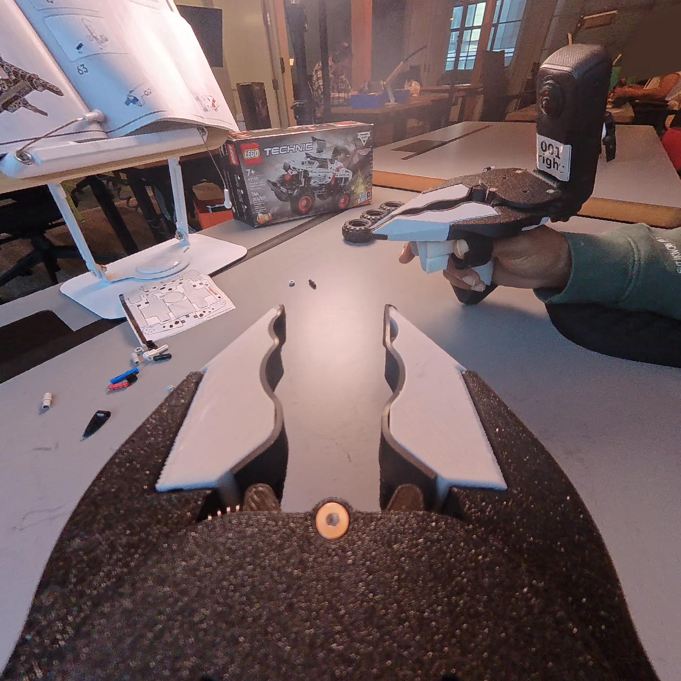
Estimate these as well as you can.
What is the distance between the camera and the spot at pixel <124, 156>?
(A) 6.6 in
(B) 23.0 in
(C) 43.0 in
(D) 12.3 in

D

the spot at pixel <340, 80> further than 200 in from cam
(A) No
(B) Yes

A

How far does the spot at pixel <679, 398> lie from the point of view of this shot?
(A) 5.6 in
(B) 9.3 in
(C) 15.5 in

B

